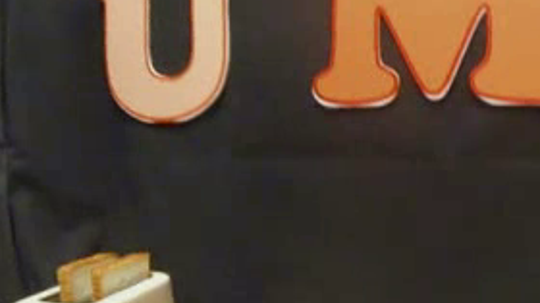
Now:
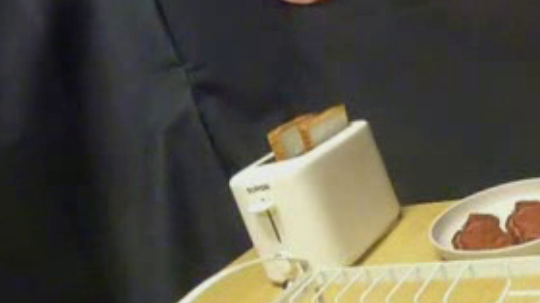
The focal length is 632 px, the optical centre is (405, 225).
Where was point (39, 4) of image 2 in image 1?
out of view
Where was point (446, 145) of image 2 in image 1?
out of view
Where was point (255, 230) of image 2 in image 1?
out of view
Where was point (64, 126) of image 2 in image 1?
out of view
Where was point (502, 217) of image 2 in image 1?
out of view
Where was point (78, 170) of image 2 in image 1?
out of view
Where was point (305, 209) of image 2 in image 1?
out of view
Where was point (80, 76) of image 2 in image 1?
out of view
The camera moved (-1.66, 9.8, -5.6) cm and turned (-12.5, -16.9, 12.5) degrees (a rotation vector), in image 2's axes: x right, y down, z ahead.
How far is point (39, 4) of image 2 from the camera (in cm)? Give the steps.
Match in image 1: out of view, so can't triangulate
Depth ≈ 93.1 cm
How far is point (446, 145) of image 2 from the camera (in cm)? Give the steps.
Match in image 1: out of view, so can't triangulate
Depth ≈ 96.1 cm
